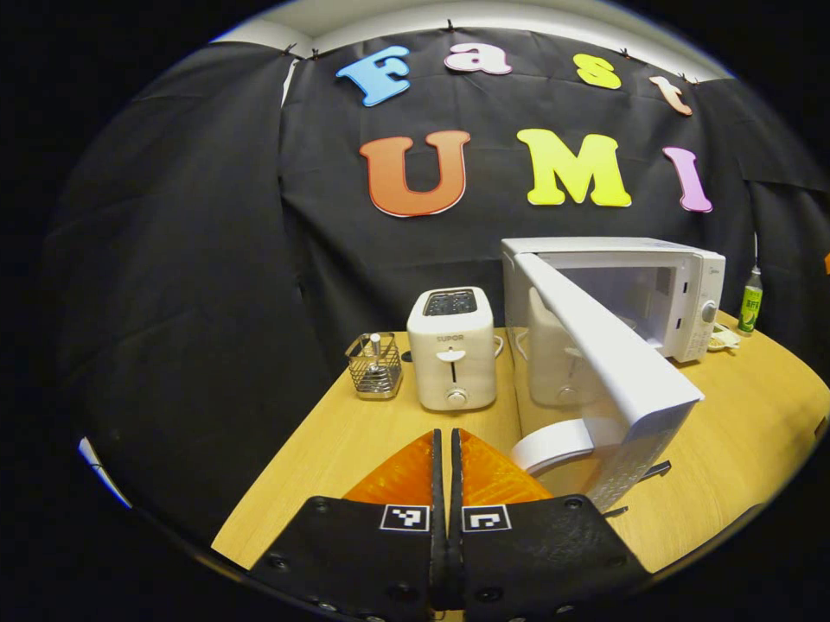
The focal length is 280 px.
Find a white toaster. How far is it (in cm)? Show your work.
Pixel: (451, 335)
Endpoints: (412, 352), (494, 345)
Span in the image = √((494 − 412)² + (352 − 345)²) = 82 px
True span ≈ 11.0 cm
Distance = focal length × true span ÷ span in the image = 280 × 11.0 ÷ 82 = 37.6 cm
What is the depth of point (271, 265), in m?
0.607
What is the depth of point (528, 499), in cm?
7.4
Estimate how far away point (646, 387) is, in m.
0.082
